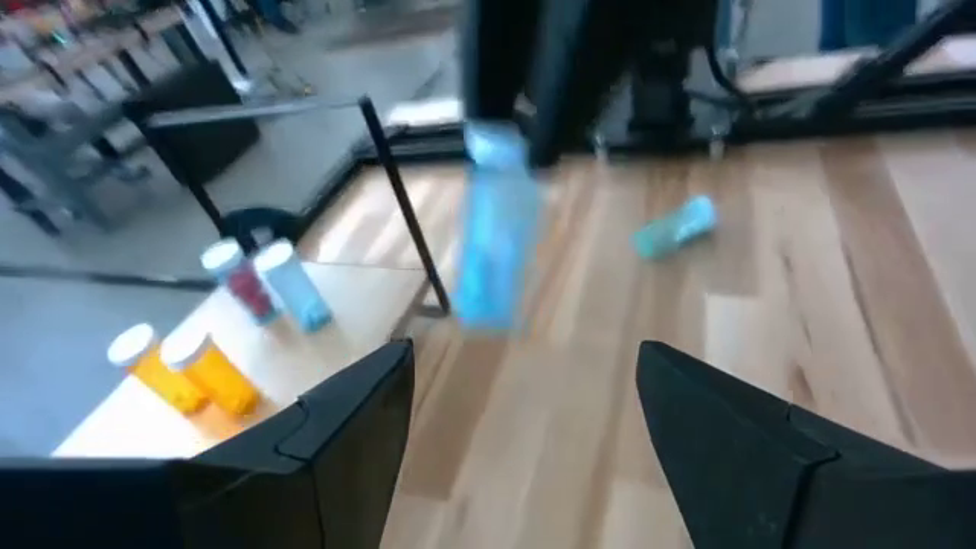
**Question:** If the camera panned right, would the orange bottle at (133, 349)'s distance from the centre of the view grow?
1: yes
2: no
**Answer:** 1

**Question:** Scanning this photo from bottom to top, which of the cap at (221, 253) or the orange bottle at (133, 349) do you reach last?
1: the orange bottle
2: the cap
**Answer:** 2

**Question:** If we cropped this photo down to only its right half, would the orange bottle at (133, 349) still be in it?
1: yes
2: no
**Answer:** 2

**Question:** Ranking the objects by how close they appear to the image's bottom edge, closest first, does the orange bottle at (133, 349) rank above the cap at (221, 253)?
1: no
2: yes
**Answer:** 2

